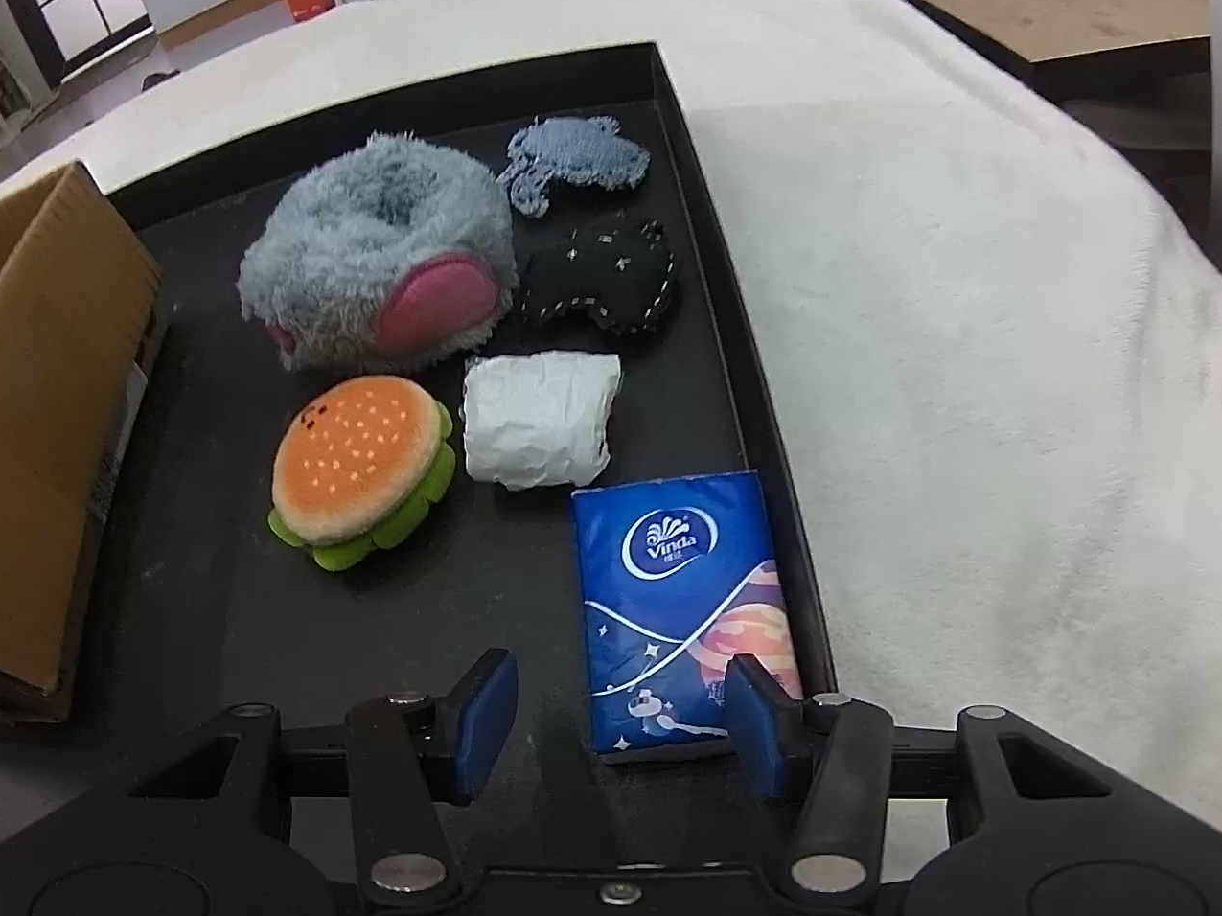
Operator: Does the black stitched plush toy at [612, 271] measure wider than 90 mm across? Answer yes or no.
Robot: no
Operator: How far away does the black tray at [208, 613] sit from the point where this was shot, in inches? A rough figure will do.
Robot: approx. 8 in
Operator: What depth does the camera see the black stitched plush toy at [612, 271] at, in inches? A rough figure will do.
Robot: approx. 9 in
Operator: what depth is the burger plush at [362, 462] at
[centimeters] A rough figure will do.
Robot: approx. 18 cm
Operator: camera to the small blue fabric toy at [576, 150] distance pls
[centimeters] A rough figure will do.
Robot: approx. 26 cm
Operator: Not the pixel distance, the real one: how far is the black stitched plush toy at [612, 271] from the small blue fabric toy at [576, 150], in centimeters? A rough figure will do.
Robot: approx. 7 cm
